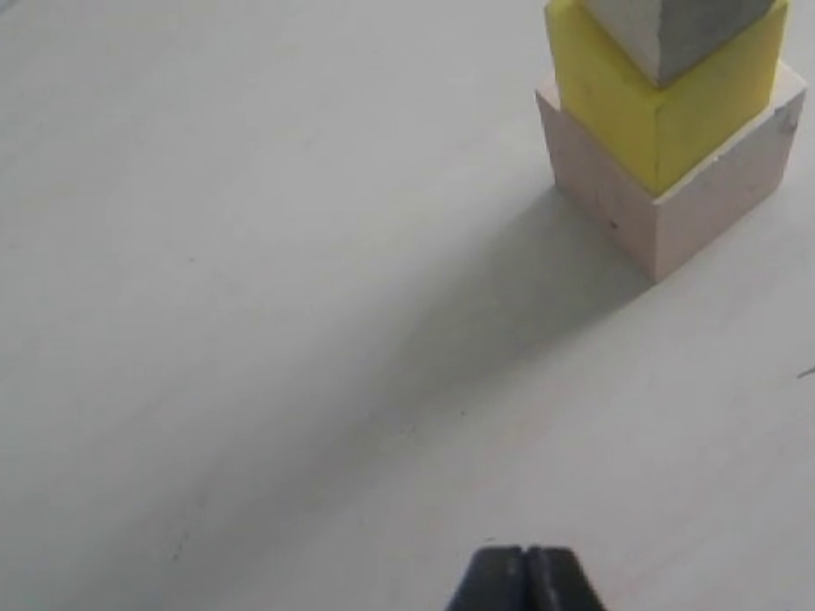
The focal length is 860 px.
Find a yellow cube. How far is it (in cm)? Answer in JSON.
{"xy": [657, 130], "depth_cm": 30.2}
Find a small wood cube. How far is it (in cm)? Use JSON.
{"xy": [664, 229], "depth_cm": 36.9}
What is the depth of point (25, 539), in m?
0.424
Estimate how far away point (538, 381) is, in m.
0.411
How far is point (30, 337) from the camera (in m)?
0.457
